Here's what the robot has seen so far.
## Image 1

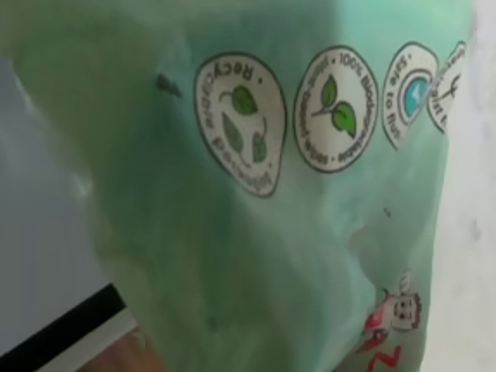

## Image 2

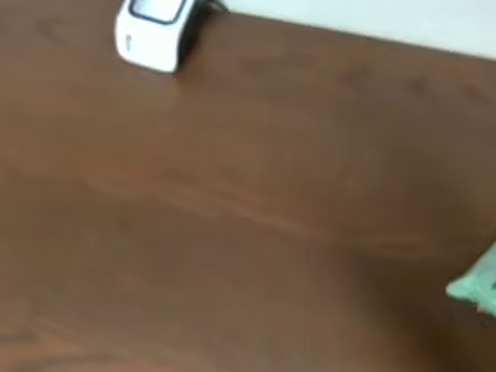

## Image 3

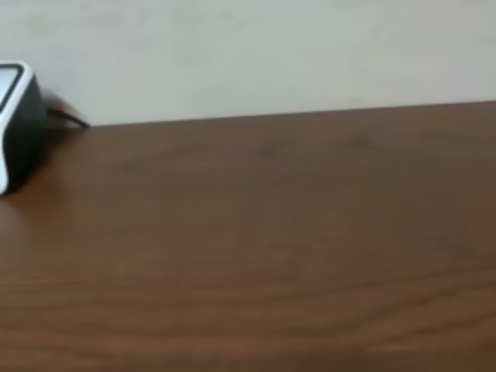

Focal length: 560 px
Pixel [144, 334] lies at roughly 34 cm from the camera.
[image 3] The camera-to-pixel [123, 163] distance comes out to 55 cm.
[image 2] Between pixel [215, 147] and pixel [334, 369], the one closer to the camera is pixel [334, 369].
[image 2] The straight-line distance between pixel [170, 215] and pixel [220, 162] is 10 cm.
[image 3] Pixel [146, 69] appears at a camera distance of 60 cm.
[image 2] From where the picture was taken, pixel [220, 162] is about 69 cm away.
